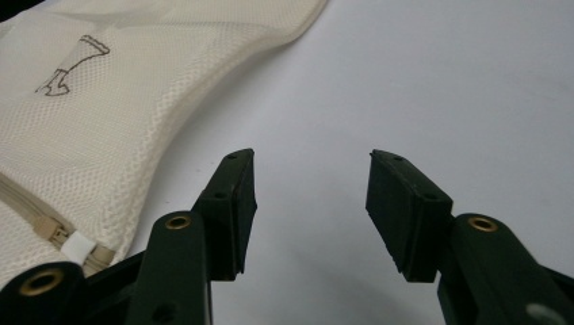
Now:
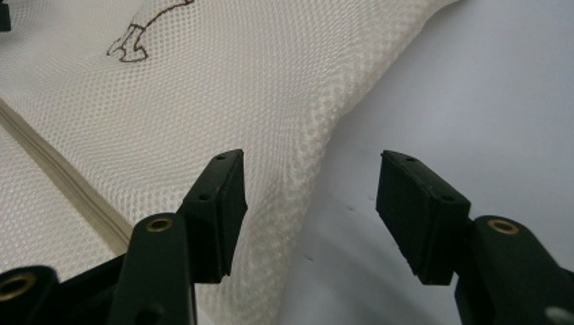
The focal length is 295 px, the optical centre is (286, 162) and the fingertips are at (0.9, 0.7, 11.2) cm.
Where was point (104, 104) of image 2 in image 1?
[29, 125]
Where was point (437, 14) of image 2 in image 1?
[271, 52]
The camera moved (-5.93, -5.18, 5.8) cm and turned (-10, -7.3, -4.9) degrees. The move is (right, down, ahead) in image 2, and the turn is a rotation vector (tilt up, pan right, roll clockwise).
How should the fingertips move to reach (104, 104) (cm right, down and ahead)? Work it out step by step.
In image 1: (29, 125)
Lens distortion: small
With the camera's turn undone = (29, 125) rotated by (10, 7.3, 4.9) degrees = (86, 58)
Shift in y = 58 − 104 = -46 px
Pixels from centre = 58 − 162 = -104 px
Depth = (focal length × move down − pixels from centre × move ahead) ÷ shift = (295 × (-5.18) − (-104) × 5.8) ÷ (-46) = (-1528.1 − (-603.2)) ÷ (-46) = -924.9 ÷ (-46) = 20.1 cm
Right of the camera = (x − centre x) × depth ÷ focal length = (104 − 286) × 20.1 ÷ 295 = -12.4 cm
Down from the camera = (y − centre y) × depth ÷ focal length = (104 − 162) × 20.1 ÷ 295 = -4.0 cm
Offset = (right, down, depth) − fingertips = (-12.4, -4.0, 20.1) − (0.9, 0.7, 11.2) = (-13.3, -4.7, 8.9) cm
If I closed now, would that point be between the fingertips? no
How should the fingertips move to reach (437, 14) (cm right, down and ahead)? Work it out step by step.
In image 1: (271, 52)
Lens distortion: small
With the camera's turn undone = (271, 52) rotated by (10, 7.3, 4.9) degrees = (322, -11)
Shift in x = 322 − 437 = -115 px
Pixels from centre = 322 − 286 = 36 px
Depth = (focal length × move right − pixels from centre × move ahead) ÷ shift = (295 × (-5.93) − 36 × 5.8) ÷ (-115) = (-1749.35 − 208.8) ÷ (-115) = -1958.15 ÷ (-115) = 17.0 cm
Right of the camera = (x − centre x) × depth ÷ focal length = (437 − 286) × 17.0 ÷ 295 = 8.7 cm
Down from the camera = (y − centre y) × depth ÷ focal length = (14 − 162) × 17.0 ÷ 295 = -8.5 cm
Offset = (right, down, depth) − fingertips = (8.7, -8.5, 17.0) − (0.9, 0.7, 11.2) = (7.8, -9.2, 5.8) cm
If I closed now, would that point be between the fingertips? no
